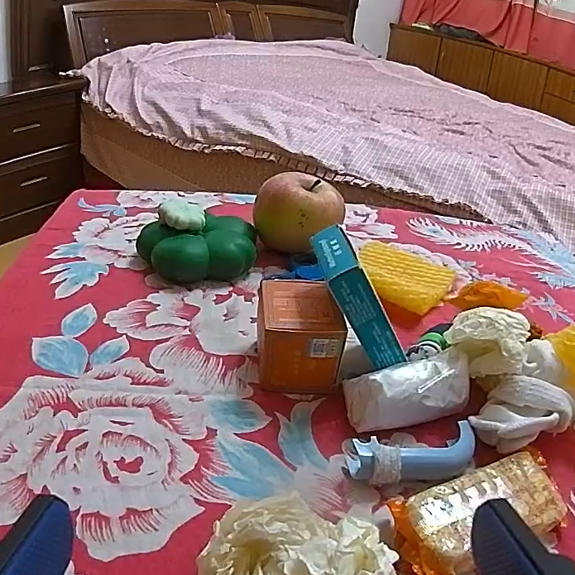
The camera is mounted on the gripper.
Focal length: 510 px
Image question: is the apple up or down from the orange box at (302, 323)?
up
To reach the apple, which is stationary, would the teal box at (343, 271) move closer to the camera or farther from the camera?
farther
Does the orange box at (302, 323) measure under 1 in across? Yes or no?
no
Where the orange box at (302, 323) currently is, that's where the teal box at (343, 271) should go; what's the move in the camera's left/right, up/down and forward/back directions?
0.7 in left, then 0.9 in down, then 0.9 in forward
